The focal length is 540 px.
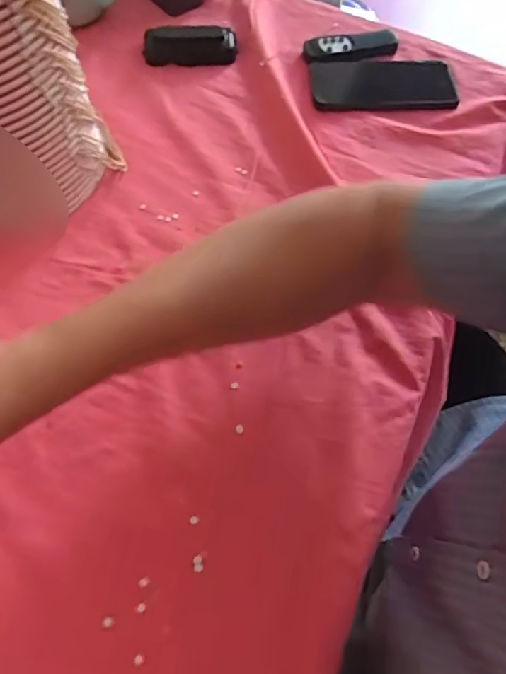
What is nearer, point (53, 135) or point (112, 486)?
point (112, 486)

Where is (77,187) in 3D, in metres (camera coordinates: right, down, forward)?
(-0.166, -0.143, 0.499)

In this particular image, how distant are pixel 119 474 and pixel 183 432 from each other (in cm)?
5.4

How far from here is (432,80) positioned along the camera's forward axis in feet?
2.03

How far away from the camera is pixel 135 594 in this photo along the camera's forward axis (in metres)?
0.36

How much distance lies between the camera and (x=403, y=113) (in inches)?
22.81

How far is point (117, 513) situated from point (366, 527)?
0.18 m

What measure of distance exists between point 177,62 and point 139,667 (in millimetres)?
591

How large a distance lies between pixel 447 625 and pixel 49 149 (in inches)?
18.18

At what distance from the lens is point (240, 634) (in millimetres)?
364

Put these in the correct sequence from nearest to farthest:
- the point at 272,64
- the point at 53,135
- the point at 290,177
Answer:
the point at 53,135
the point at 290,177
the point at 272,64

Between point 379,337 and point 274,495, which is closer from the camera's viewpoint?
point 274,495

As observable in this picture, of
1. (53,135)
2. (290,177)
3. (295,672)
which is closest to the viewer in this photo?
(295,672)

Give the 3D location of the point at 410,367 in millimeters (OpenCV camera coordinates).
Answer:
(130, 24, 446)

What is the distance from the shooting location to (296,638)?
36.5cm

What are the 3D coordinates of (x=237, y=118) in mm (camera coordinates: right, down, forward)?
(-17, -240, 570)

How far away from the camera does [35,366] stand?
29.4 centimetres

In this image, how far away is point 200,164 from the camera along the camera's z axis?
535mm

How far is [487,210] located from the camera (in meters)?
0.31

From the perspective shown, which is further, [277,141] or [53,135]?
[277,141]

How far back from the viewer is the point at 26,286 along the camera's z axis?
46.8cm

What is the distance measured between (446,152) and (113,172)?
34.8 cm

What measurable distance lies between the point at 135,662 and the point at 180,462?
124 millimetres
